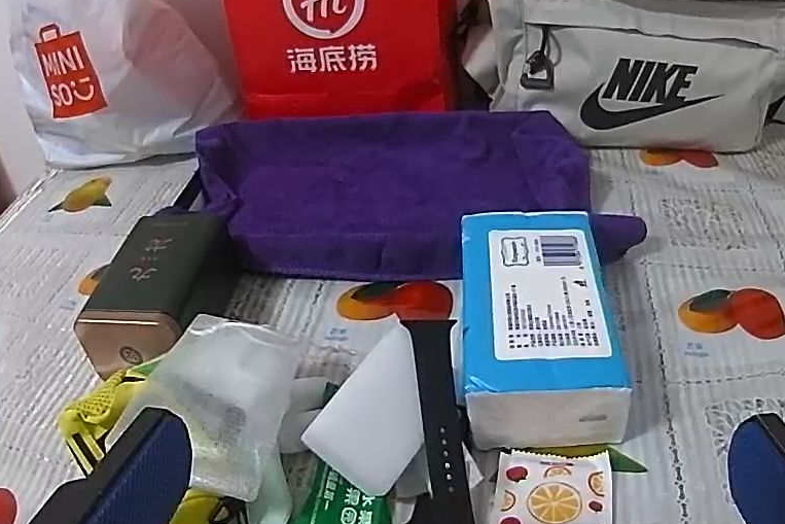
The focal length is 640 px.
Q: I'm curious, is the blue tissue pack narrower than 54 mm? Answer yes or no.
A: No.
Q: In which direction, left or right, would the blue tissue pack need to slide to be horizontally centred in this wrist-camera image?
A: left
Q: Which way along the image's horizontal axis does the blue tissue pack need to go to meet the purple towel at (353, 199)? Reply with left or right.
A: left
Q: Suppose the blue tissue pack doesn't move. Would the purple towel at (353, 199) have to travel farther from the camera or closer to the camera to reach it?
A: closer
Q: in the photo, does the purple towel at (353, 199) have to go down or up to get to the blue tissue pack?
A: down
